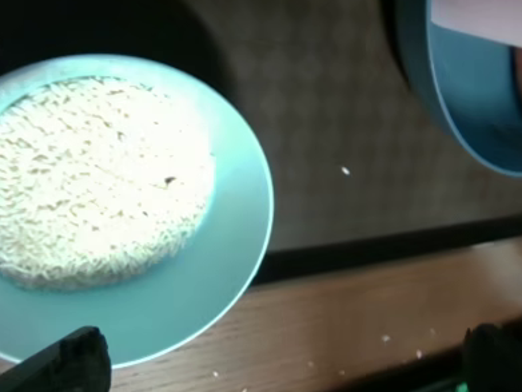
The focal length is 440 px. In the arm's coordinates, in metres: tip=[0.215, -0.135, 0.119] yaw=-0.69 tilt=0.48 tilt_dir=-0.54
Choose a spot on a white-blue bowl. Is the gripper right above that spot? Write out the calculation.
White-blue bowl: pixel (151, 312)
Spot straight below the gripper: (161, 183)
Gap right in the picture ≈ -0.014 m
Gap up in the picture ≈ -0.051 m
Picture right, in the arm's axes = (cos(yaw), sin(yaw)) = (cos(-0.69), sin(-0.69)) = (0.771, -0.637)
Picture up, in the arm's axes = (-sin(yaw), cos(yaw)) = (0.637, 0.771)
Move = gap right * picture right + gap up * picture up = -0.014 * (0.771, -0.637) + (-0.051) * (0.637, 0.771) = (-0.043, -0.030) m
Target = tip + move = (0.215, -0.135) + (-0.043, -0.030) = (0.172, -0.165) m
Distance to move = sqrt((-0.043)^2 + (-0.030)^2) = 0.052 m
Lined up (within 0.02 m)? 0.052 >= 0.02, so no
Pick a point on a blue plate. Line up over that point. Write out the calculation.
Blue plate: pixel (459, 71)
Spot straight below the gripper: (161, 183)
Gap right in the picture ≈ 0.178 m
Gap up in the picture ≈ 0.038 m
Picture right, in the arm's axes = (cos(yaw), sin(yaw)) = (cos(-0.69), sin(-0.69)) = (0.771, -0.637)
Picture up, in the arm's axes = (-sin(yaw), cos(yaw)) = (0.637, 0.771)
Move = gap right * picture right + gap up * picture up = 0.178 * (0.771, -0.637) + 0.038 * (0.637, 0.771) = (0.161, -0.084) m
Target = tip + move = (0.215, -0.135) + (0.161, -0.084) = (0.376, -0.219) m
Distance to move = sqrt(0.161^2 + (-0.084)^2) = 0.182 m
Lined up already (within 0.02 m)? 0.182 >= 0.02, so no
